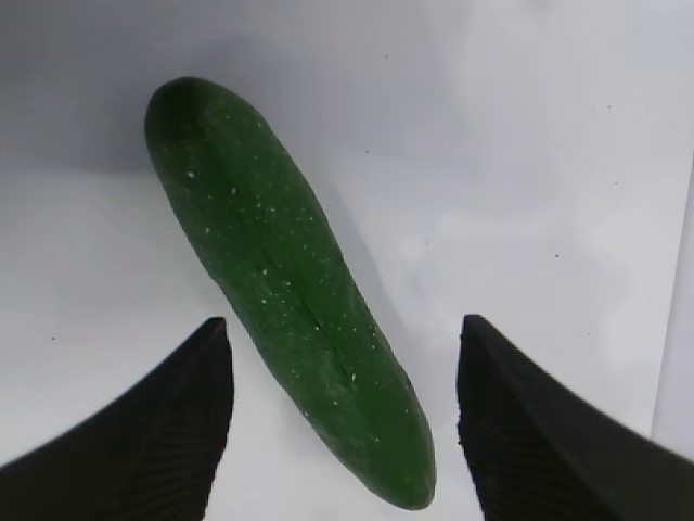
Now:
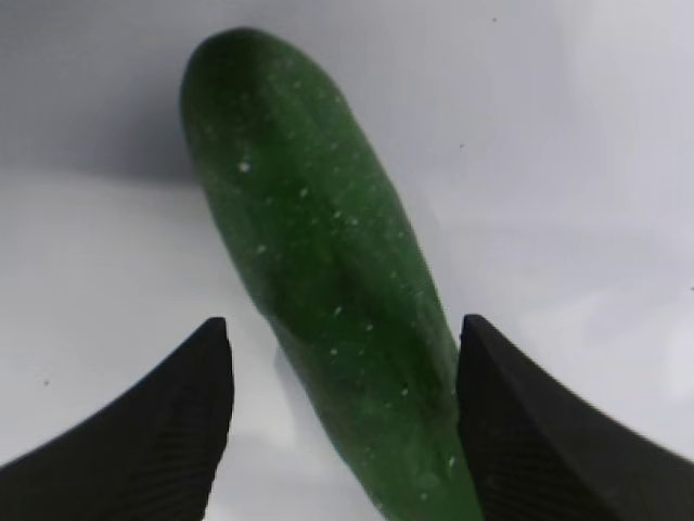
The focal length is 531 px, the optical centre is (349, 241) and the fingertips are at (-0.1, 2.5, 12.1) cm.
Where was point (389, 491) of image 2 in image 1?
[312, 401]
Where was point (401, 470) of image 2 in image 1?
[318, 384]
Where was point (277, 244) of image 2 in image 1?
[217, 227]
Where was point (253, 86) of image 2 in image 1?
[194, 119]
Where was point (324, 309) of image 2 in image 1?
[255, 272]
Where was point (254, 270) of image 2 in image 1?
[204, 246]
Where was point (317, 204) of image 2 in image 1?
[243, 198]
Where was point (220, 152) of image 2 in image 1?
[173, 164]
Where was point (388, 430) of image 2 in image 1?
[307, 356]
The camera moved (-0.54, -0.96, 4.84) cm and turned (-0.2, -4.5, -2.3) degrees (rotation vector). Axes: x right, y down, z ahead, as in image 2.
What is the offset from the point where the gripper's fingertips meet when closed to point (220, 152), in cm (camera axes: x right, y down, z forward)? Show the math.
Same point in image 1: (173, 164)
Lens distortion: small
Corrected for the turn = (173, 164) rotated by (0.2, 4.5, 2.3) degrees = (221, 158)
Shift in y = 158 - 152 = 6 px, too small to triangulate
Depth by eye ~ 11.3 cm
Right of the camera = (x - centre x) * depth / focal length = (220 - 349) * 11.3 / 531 = -2.7 cm
Down from the camera = (y - centre y) * depth / focal length = (152 - 241) * 11.3 / 531 = -1.9 cm
From the fingertips = (right, down, depth) - fingertips = (-2.7, -1.9, 11.3) - (-0.1, 2.5, 12.1) = (-2.6, -4.4, -0.8) cm
Between the fingers? no
